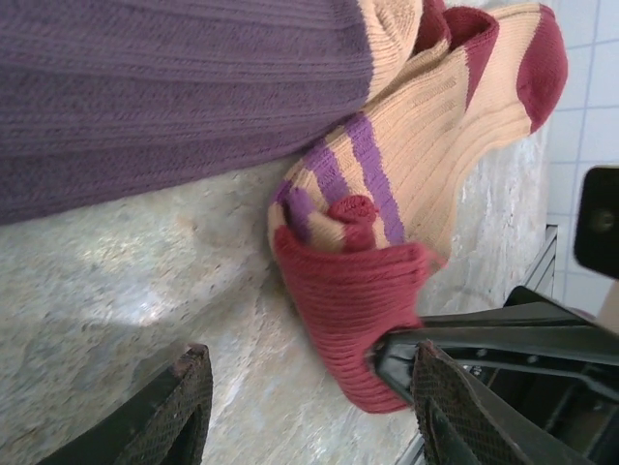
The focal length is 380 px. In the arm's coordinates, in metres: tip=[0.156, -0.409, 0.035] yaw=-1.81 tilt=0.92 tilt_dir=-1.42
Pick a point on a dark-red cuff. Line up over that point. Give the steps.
Dark-red cuff: at (352, 310)
Going straight down, the gripper lands at: (246, 337)
Error right in the picture ≈ 0.017 m
Error up in the picture ≈ 0.009 m
Picture right, in the arm's axes = (cos(yaw), sin(yaw)) = (cos(-1.81), sin(-1.81)) = (-0.237, -0.972)
Picture up, in the arm's axes = (-sin(yaw), cos(yaw)) = (0.972, -0.237)
Move = error right * picture right + error up * picture up = 0.017 * (-0.237, -0.972) + 0.009 * (0.972, -0.237) = (0.005, -0.019) m
New position = tip + move = (0.156, -0.409) + (0.005, -0.019) = (0.161, -0.428) m
Distance to move = sqrt(0.005^2 + (-0.019)^2) = 0.01965 m
Lined up to begin with (within 0.02 m)? 0.01965 < 0.02, so yes
